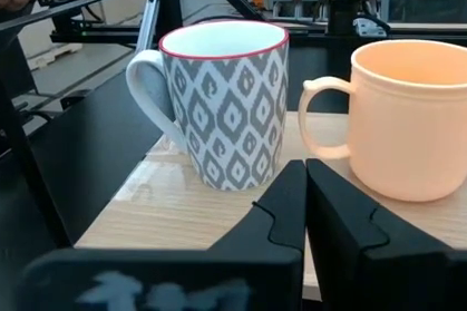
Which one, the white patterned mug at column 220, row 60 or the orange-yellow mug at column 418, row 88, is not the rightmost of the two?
The white patterned mug
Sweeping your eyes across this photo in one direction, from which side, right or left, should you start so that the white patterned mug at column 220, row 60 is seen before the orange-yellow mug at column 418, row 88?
Left
